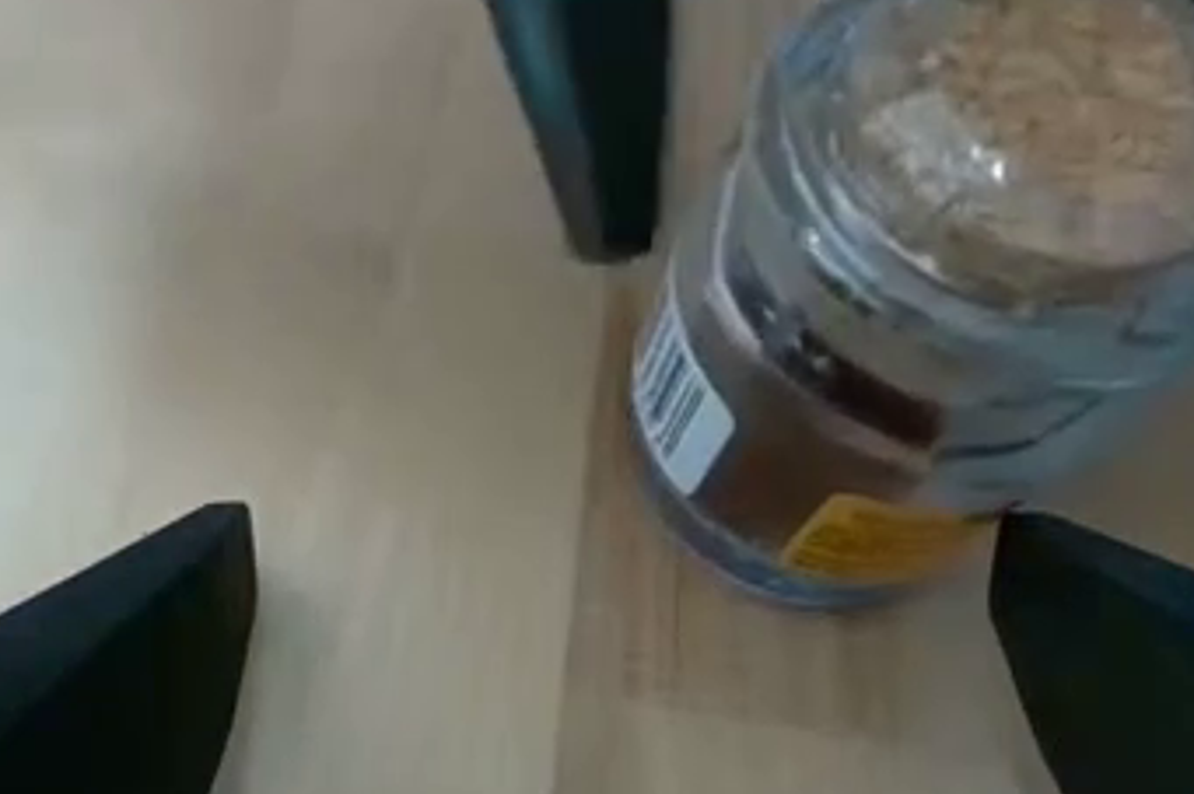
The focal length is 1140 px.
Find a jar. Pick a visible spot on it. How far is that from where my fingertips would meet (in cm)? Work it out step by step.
Where the fingertips would meet: at (598, 563), depth ≈ 11.0 cm
Jar: at (961, 253), depth ≈ 7.3 cm
Forward = object depth - fingertip depth = 7.3 - 11.0 = -3.7 cm
Right of the fingertips ≈ 2.0 cm
Down from the fingertips ≈ -2.6 cm
Total distance = sqrt(forward^2 + right^2 + down^2) = sqrt((-3.7)^2 + 2.0^2 + (-2.6)^2) = 4.9 cm
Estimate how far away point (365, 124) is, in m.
0.14
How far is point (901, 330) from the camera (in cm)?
7.8
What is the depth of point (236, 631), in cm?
9.9
